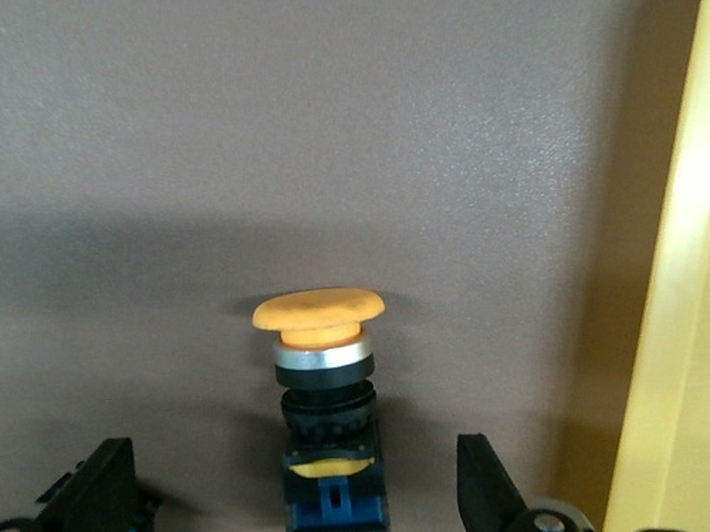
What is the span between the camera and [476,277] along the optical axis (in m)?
0.179

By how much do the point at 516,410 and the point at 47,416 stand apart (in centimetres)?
15.7

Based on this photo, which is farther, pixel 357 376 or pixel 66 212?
pixel 66 212

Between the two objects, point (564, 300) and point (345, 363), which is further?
point (564, 300)

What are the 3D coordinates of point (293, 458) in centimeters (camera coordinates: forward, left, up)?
(15.1, 1.7, -5.3)

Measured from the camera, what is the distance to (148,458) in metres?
0.185

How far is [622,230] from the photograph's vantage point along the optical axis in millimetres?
178

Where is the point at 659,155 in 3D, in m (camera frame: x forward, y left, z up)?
(0.176, -0.096, 0.035)

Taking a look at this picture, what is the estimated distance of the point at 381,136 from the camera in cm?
17.5

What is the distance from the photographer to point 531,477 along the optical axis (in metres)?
0.185

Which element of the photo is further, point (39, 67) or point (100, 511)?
point (39, 67)

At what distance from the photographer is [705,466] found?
186 millimetres

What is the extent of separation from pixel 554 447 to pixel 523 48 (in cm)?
12.9

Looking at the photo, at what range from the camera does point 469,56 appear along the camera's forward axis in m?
0.173

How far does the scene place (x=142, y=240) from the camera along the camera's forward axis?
0.583 feet

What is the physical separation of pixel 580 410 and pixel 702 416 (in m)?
0.040

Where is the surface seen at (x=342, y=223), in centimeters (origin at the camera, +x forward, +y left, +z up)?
(17.8, 0.4, 1.4)

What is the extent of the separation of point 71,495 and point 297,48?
13.8 centimetres

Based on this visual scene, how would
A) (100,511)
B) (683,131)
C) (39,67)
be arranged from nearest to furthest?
(100,511) < (683,131) < (39,67)

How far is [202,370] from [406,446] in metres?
0.072

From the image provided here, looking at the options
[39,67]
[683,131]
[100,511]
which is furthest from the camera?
[39,67]

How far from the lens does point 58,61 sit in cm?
17.2

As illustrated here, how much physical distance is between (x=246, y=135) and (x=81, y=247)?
0.066 m
